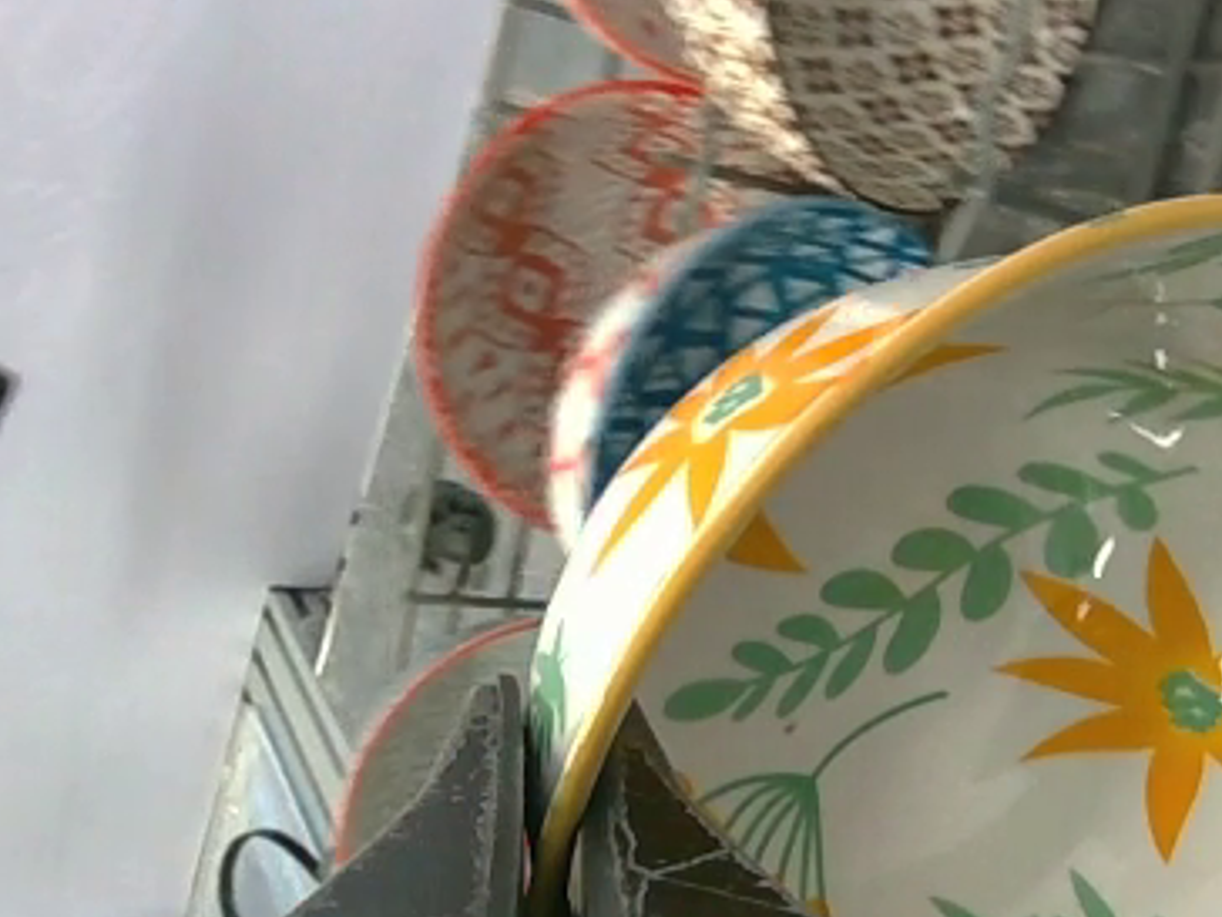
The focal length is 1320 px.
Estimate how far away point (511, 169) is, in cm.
33.9
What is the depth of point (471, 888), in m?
0.088
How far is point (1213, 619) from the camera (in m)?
0.175
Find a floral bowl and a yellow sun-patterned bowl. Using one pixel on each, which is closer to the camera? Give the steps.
Floral bowl: pixel (730, 283), depth ~ 26.9 cm
Yellow sun-patterned bowl: pixel (1109, 495), depth ~ 16.6 cm
Depths: 16.6 < 26.9
Closer: yellow sun-patterned bowl
